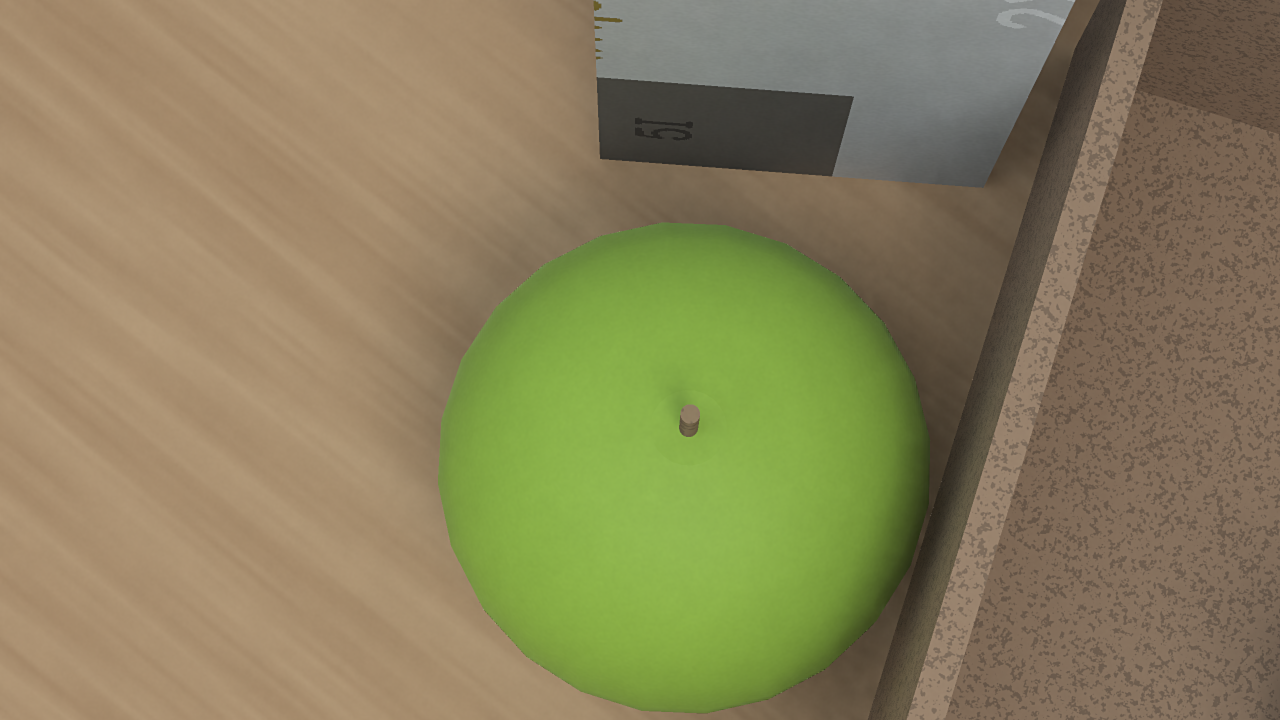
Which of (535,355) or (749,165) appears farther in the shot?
(749,165)

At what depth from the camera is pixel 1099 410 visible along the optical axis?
1.376 ft

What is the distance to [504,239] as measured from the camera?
0.427 m

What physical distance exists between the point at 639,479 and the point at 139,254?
110 mm

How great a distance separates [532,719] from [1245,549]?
11.1cm

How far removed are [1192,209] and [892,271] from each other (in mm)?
48

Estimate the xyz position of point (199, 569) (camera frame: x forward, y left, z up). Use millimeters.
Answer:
(417, 67, -32)

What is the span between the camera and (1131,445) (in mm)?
418

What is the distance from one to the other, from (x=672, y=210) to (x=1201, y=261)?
82 millimetres

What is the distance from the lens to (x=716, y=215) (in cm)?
42.8

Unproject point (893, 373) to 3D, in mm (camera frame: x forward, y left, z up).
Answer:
(373, -35, -2)

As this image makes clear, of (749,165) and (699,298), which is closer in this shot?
(699,298)

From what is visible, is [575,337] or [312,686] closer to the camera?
[575,337]

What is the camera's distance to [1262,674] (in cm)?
41.1

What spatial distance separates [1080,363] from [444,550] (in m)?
0.102

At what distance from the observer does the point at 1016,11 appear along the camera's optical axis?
13.60 inches

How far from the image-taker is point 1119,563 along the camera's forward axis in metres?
0.415

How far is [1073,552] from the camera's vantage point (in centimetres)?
41.5

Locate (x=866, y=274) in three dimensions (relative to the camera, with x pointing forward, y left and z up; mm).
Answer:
(426, -35, 13)

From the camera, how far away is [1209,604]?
1.357ft

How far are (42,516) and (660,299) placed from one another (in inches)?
4.46
